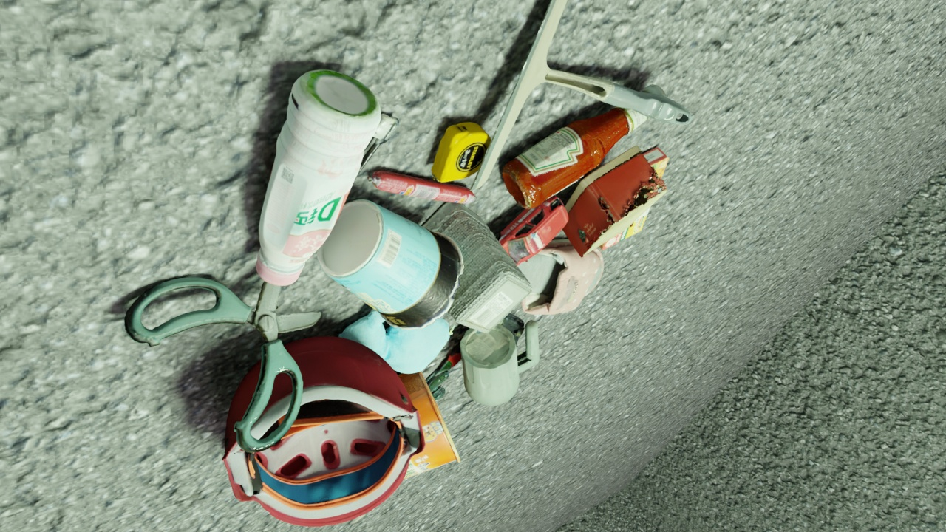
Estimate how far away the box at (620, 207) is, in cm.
83.2
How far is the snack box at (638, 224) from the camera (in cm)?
96.0
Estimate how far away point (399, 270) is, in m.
0.609
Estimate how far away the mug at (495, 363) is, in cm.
98.5
